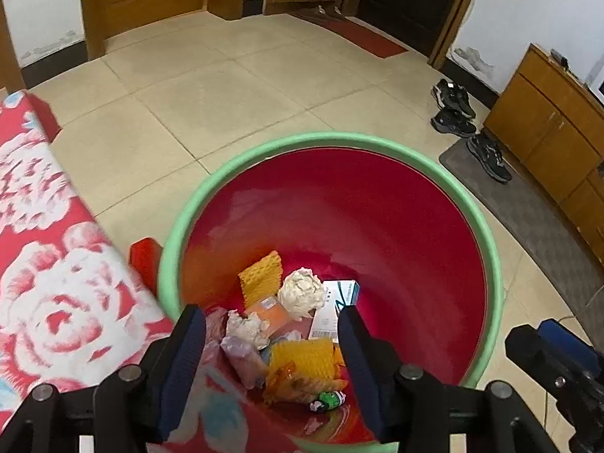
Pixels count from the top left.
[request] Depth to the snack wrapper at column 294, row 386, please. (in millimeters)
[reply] Its depth is about 312 millimeters.
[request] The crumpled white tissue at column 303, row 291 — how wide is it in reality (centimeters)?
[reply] 6.2 centimeters, roughly.
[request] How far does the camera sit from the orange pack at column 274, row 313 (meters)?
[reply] Estimated at 0.374 meters.
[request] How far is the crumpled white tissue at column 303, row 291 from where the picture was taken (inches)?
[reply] It's about 15.8 inches away.
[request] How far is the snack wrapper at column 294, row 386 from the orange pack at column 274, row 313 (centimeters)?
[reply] Just about 9.5 centimeters.
